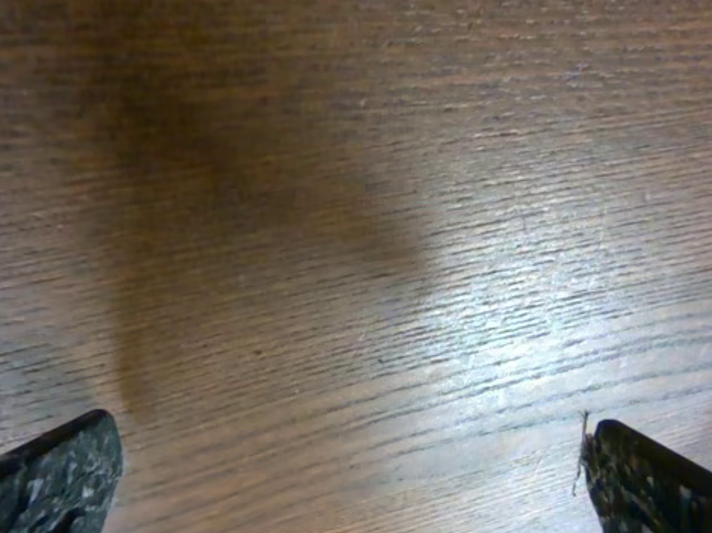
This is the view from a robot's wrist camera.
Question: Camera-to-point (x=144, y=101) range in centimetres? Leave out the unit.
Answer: 8.0

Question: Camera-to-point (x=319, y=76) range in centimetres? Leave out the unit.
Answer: 8.6

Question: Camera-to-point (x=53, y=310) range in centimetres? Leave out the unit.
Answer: 9.0

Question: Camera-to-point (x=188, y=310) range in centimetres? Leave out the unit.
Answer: 9.8

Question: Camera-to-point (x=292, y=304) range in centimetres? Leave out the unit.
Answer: 10.4

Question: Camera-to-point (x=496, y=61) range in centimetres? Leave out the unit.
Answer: 9.4

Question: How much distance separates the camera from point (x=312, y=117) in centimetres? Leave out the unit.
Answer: 8.9

